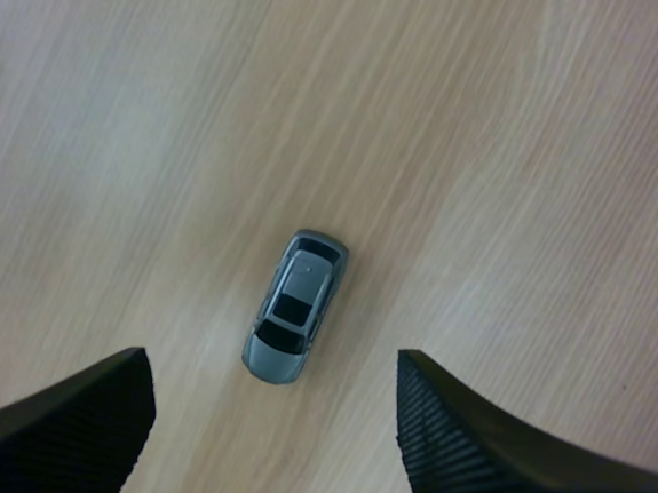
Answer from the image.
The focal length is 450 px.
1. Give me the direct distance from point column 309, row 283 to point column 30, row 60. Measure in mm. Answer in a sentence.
A string stretched from point column 309, row 283 to point column 30, row 60 would measure 154 mm.
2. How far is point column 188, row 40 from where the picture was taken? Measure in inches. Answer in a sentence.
The range from the camera to point column 188, row 40 is 7.4 in.
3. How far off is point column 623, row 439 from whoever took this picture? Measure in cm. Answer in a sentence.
The range from the camera to point column 623, row 439 is 21.4 cm.
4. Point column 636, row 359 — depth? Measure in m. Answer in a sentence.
Point column 636, row 359 lies at roughly 0.210 m from the camera.
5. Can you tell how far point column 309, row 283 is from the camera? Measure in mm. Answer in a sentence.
From the viewpoint of this photo, point column 309, row 283 is 183 mm away.
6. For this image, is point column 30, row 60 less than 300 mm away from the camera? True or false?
True.
